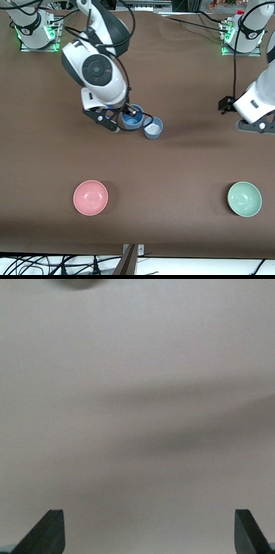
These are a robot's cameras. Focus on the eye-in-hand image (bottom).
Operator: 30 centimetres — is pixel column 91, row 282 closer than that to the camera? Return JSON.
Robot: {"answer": false}
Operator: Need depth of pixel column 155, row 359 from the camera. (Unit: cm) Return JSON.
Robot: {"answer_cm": 45.5}
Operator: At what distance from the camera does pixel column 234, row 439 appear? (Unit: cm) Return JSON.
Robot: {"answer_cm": 48.2}
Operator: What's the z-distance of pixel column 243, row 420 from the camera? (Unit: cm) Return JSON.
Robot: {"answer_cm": 47.2}
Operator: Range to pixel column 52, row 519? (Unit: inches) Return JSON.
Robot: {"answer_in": 5.7}
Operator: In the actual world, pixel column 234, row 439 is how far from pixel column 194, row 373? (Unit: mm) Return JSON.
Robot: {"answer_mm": 134}
